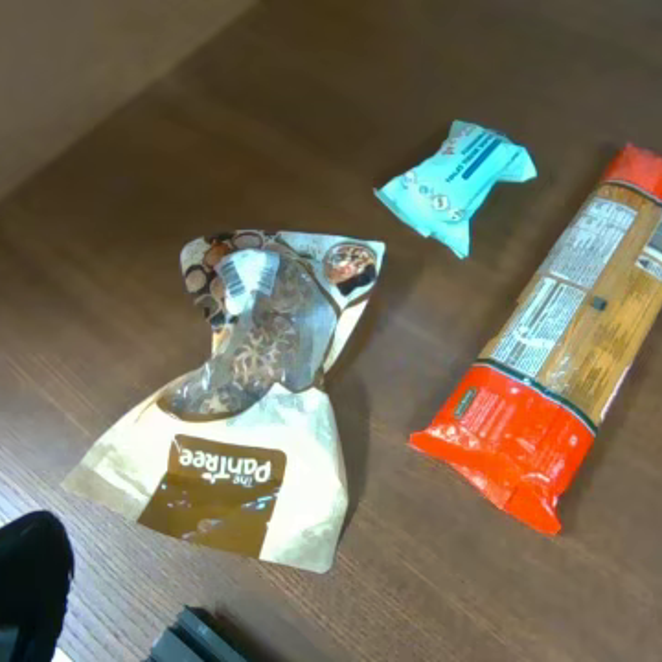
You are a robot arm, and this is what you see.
The separation between the fingertips and the pouch at pixel (251, 414) measures 11 inches.
The lateral shift required before the jaws line up with the pasta at pixel (582, 331) is 5 inches to the right.
The forward offset of the teal packet at pixel (456, 181) from the gripper's fingertips along the tool axis is 14 inches.
The forward offset of the pasta at pixel (582, 331) from the gripper's fingertips along the tool axis is 11 inches.
